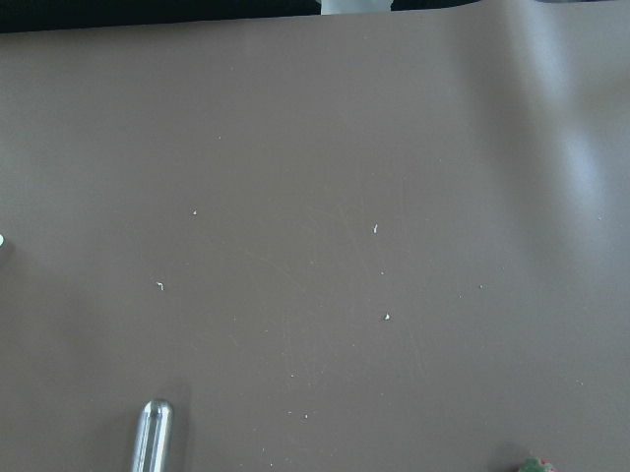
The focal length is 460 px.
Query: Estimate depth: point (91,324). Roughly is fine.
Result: 35 cm
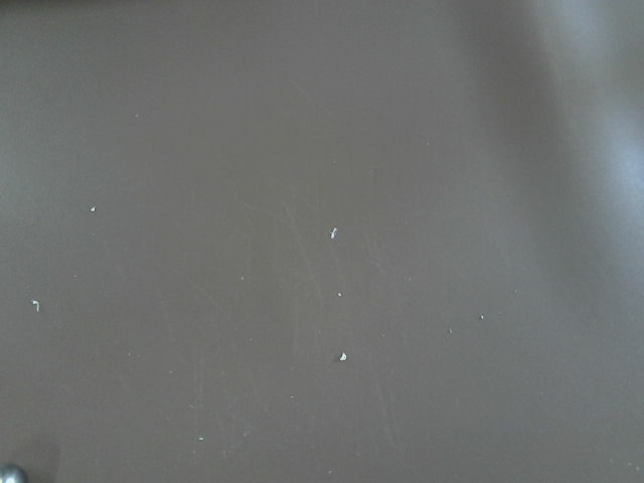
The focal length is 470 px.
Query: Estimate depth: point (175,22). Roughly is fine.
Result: 32 cm
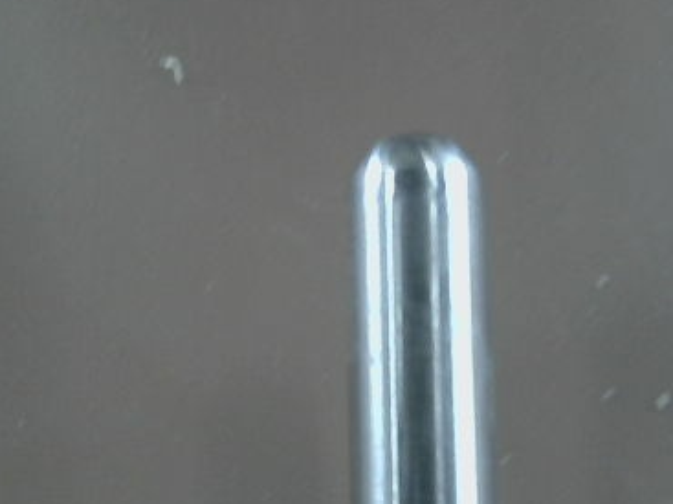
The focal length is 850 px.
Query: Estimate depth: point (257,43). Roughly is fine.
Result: 22 cm
